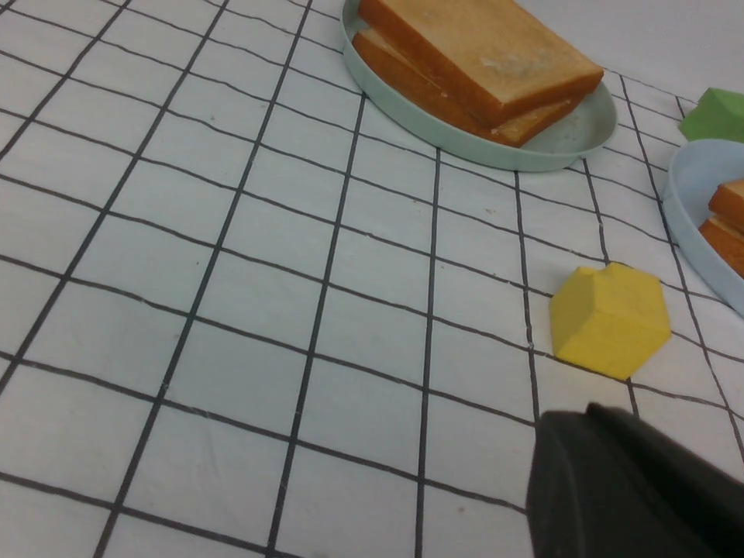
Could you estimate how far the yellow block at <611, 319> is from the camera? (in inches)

About 11.4 inches from the camera.

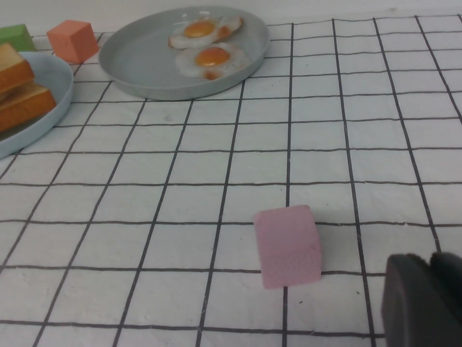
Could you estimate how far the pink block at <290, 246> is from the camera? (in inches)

About 9.7 inches from the camera.

